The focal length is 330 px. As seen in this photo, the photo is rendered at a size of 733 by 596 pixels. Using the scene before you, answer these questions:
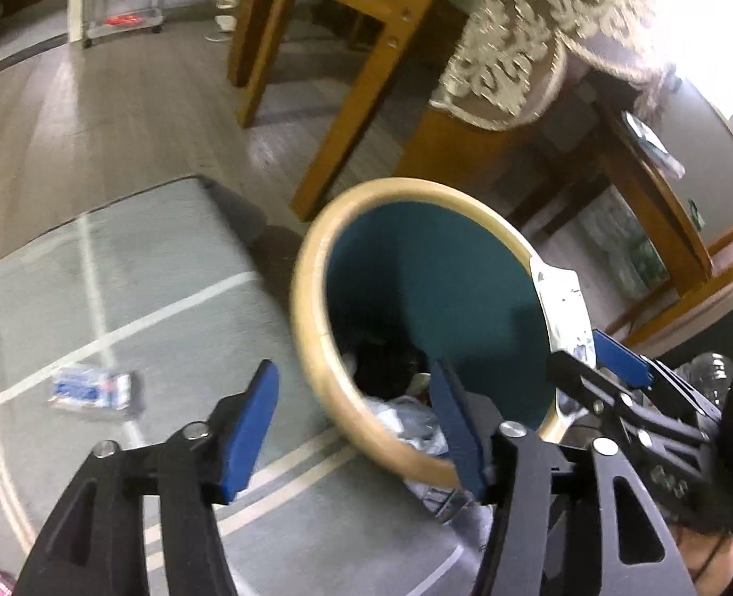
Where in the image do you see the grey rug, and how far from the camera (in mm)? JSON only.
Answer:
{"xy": [91, 286], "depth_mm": 165}

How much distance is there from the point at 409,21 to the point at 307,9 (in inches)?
60.51

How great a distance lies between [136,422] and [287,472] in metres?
0.09

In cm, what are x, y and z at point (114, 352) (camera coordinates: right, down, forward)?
(-15.4, 3.5, 15.6)

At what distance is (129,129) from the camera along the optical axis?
51.5 cm

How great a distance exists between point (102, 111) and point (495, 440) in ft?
3.09

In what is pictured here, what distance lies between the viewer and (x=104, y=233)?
0.601 ft

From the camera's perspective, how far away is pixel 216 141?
0.59 metres

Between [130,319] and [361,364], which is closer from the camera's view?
[130,319]

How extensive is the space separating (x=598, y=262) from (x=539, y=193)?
2.194 ft

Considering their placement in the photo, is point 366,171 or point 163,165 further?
point 366,171

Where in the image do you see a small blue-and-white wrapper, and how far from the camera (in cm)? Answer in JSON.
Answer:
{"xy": [91, 390], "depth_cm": 13.3}

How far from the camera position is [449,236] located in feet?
1.08

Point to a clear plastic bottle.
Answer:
[709, 371]

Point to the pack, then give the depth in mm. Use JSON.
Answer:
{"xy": [562, 306], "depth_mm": 166}

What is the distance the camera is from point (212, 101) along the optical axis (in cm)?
64.6

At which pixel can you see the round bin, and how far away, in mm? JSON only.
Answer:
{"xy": [304, 312], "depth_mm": 185}

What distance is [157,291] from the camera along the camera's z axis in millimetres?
185

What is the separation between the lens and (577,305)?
0.580 ft

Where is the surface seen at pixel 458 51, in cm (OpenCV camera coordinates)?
(10.1, -26.1, 26.9)

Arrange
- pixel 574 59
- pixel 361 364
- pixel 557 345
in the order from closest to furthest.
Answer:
1. pixel 557 345
2. pixel 574 59
3. pixel 361 364

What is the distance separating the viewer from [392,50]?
1.025 ft
